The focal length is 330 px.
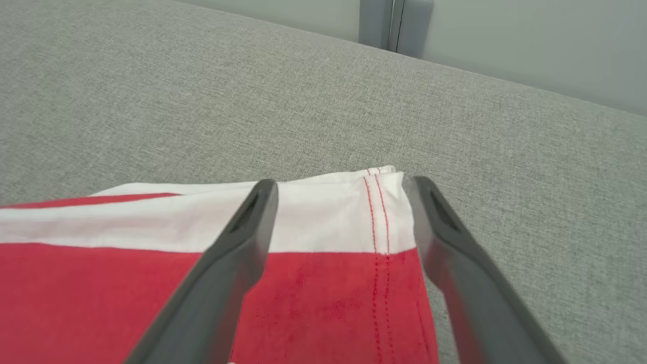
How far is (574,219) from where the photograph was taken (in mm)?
163

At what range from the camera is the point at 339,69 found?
22.3 centimetres

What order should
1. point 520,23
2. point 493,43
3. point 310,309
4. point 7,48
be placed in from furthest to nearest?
point 493,43 > point 520,23 > point 7,48 > point 310,309

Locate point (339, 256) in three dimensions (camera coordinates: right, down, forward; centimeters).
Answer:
(0.7, 3.3, 14.8)

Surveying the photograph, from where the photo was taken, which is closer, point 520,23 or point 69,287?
point 69,287

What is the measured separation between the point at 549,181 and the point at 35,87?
1.071 feet

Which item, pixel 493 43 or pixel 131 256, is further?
pixel 493 43

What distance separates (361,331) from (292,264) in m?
0.04

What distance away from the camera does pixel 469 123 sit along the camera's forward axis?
195 mm

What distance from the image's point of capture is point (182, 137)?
7.60 inches

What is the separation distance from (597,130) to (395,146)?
12.6cm

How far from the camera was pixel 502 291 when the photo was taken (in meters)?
0.07

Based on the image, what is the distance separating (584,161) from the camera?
0.18 meters

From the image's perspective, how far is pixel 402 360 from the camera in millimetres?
130

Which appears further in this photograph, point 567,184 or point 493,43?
point 493,43

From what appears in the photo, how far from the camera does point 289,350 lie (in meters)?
0.13

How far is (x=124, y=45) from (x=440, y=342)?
0.28 meters

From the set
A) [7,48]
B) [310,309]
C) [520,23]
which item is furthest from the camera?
[520,23]

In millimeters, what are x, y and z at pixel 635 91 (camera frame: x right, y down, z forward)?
(423, -122, 421)

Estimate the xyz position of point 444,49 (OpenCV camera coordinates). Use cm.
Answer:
(18.8, -20.5, 50.0)

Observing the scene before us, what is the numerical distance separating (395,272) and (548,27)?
434 mm

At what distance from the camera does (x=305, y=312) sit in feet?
0.45

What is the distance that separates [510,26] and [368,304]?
44.8cm
